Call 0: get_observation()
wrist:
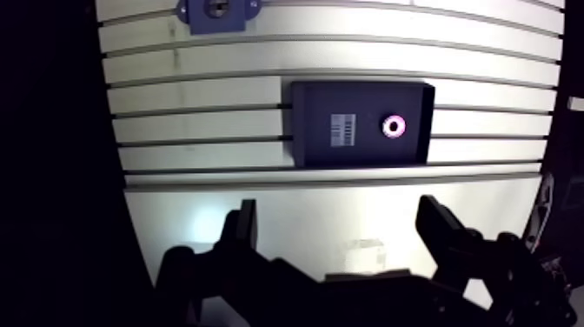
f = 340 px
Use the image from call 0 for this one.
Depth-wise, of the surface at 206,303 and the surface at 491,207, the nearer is the surface at 491,207.
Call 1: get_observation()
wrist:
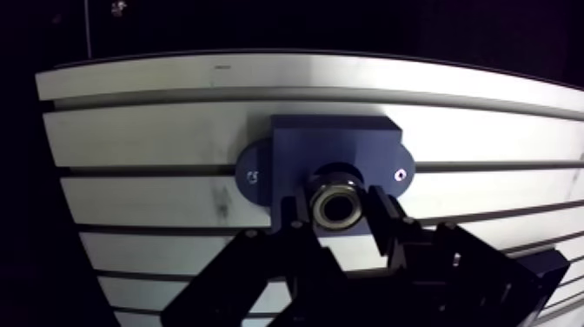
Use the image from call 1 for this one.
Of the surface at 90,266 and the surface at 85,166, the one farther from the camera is the surface at 90,266.
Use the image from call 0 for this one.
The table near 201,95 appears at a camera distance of 18.6 inches.
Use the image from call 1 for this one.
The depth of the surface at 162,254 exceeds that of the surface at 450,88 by 1.8 inches.
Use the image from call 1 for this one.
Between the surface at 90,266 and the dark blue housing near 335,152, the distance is 8.9 inches.
